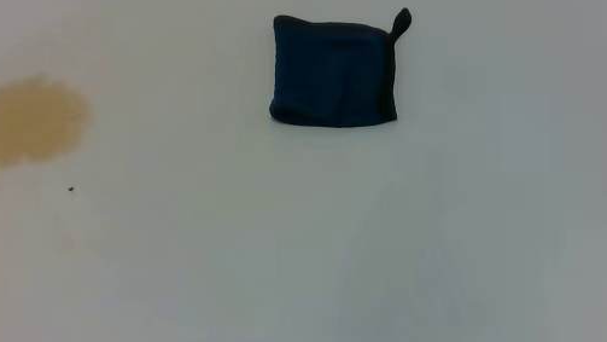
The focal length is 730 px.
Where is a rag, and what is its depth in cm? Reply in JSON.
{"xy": [332, 74], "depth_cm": 63.1}
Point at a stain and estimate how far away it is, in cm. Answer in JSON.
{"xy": [21, 121], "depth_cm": 61.4}
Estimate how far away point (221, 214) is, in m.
0.563
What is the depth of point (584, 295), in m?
0.524
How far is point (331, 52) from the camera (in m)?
0.642
